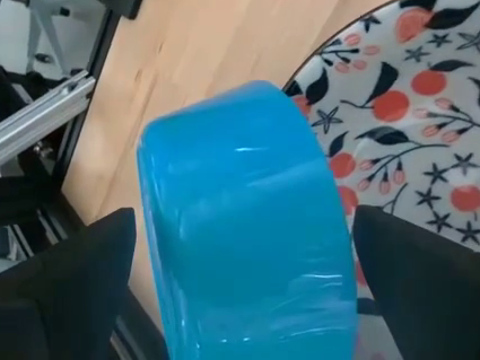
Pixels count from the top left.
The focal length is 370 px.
How far is the bright blue mini bowl near column 244, row 219 from the end effector fingertips? about 0.3 inches
How far is the floral mini bowl near column 453, row 134 from the end effector fingertips? about 3.1 inches
